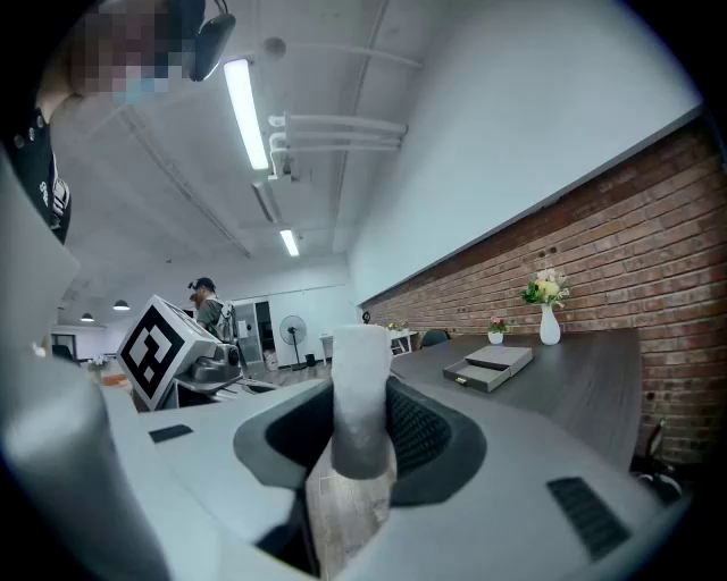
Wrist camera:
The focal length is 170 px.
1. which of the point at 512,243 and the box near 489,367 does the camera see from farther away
the point at 512,243
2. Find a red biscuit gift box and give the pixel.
I can't tell, because I don't see any red biscuit gift box.
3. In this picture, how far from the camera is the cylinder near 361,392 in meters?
0.1 m
